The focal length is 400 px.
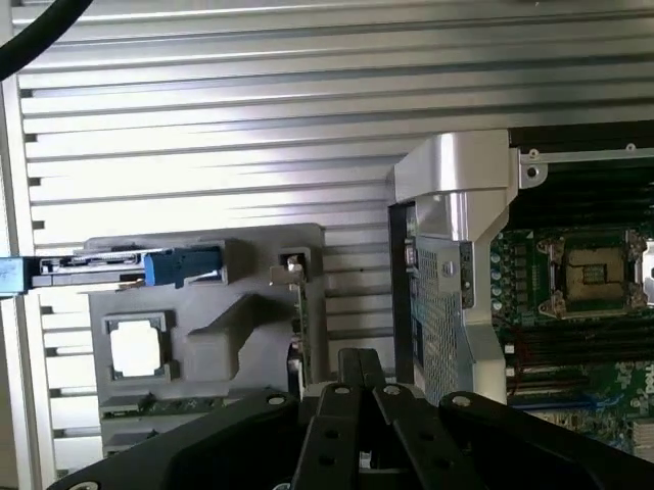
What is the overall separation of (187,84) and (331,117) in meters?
0.134

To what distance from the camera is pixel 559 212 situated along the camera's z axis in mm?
353

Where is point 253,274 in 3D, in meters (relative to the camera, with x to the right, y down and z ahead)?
(-0.066, 0.023, 0.367)

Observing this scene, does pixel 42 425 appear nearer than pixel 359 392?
No

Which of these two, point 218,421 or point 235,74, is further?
point 235,74

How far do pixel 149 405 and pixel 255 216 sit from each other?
196 millimetres

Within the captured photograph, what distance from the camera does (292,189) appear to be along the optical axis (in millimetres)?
369

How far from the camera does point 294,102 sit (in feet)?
1.199

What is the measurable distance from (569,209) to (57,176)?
466mm

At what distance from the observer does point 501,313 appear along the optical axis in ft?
1.177

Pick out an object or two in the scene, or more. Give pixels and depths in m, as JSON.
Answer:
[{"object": "disk", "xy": [124, 267], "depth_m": 0.217}]

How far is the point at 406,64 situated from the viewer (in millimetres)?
365

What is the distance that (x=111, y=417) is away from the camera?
34.7cm

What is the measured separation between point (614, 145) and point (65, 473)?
0.510m

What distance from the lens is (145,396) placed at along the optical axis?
0.363 m

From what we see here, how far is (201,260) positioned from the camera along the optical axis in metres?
0.282

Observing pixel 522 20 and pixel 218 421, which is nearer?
pixel 218 421

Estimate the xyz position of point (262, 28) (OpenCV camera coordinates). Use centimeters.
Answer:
(-5.8, -20.0, 36.1)
